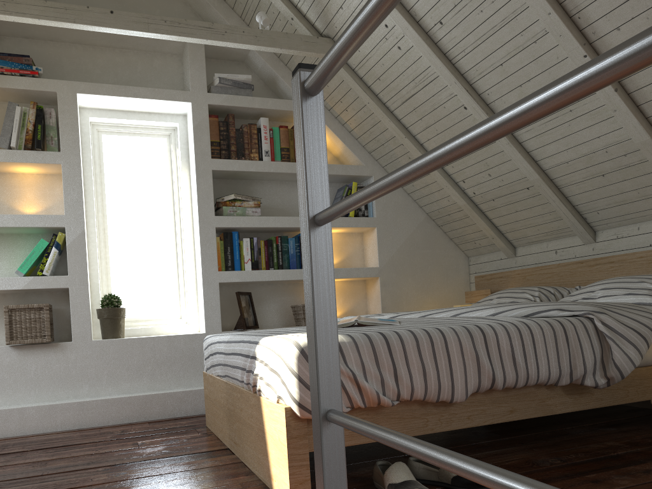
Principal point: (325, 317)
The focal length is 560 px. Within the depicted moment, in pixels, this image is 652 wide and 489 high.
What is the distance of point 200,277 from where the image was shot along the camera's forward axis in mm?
3263

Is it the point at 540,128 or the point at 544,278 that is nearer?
the point at 540,128

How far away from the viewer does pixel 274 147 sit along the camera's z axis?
11.3 feet

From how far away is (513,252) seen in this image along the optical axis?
3406 millimetres

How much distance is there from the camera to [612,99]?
2145 millimetres

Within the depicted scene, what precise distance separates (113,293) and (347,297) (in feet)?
4.84

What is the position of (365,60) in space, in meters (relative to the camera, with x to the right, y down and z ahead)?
(0.20, -1.34, 2.92)

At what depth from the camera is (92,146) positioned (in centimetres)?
327

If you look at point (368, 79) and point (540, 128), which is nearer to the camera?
point (540, 128)

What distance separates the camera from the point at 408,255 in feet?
12.1

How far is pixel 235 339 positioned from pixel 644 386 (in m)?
1.47

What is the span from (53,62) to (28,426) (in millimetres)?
2003

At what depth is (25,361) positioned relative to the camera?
9.43 ft

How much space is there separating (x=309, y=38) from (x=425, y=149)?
2.85 ft

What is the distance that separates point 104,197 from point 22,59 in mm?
792

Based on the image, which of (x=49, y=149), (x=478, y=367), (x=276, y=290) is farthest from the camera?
(x=276, y=290)

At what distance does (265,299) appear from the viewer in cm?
355

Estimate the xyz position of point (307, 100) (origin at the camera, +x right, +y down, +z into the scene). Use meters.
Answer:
(-0.02, -0.27, 0.71)

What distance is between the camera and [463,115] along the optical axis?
2.79m

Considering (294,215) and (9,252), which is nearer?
(9,252)

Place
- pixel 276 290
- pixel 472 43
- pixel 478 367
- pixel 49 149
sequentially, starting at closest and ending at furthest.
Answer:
pixel 478 367
pixel 472 43
pixel 49 149
pixel 276 290

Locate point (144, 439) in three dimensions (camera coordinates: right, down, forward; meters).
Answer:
(-0.82, 0.55, 2.53)

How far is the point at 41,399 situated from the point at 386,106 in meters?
2.42
